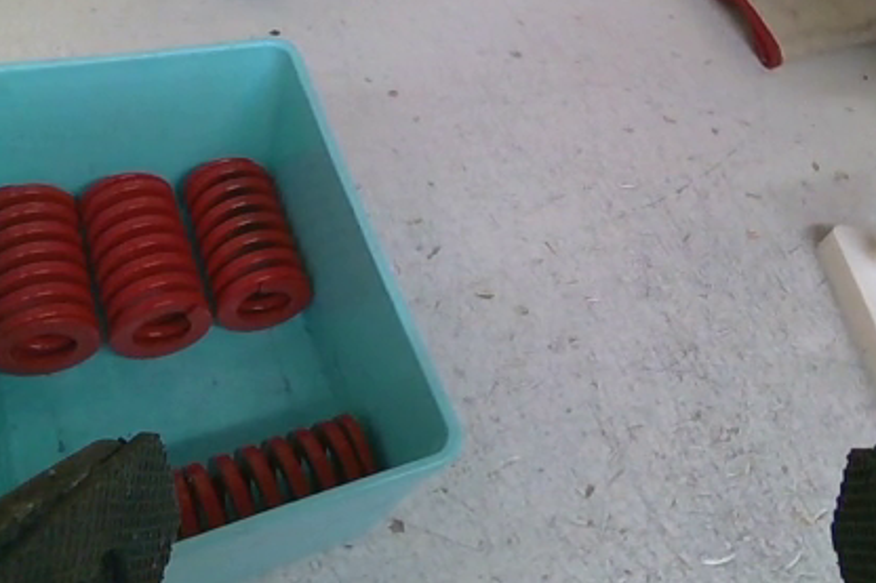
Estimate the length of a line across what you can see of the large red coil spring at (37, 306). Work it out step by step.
Physical size ~ 5.6 cm
Edge pixels: (25, 186), (44, 373)
Size in the image = sqrt((44 - 25)**2 + (373 - 186)**2) = 188 px
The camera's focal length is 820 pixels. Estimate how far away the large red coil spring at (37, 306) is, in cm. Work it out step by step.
Distance from the camera = focal length * physical size / size in the image = 820 * 5.6 / 188 = 24.4 cm
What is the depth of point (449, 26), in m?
0.396
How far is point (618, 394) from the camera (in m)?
0.298
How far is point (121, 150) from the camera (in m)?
0.260
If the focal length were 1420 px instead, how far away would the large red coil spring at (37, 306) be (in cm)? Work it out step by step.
Distance from the camera = focal length * physical size / size in the image = 1420 * 5.6 / 188 = 42.3 cm
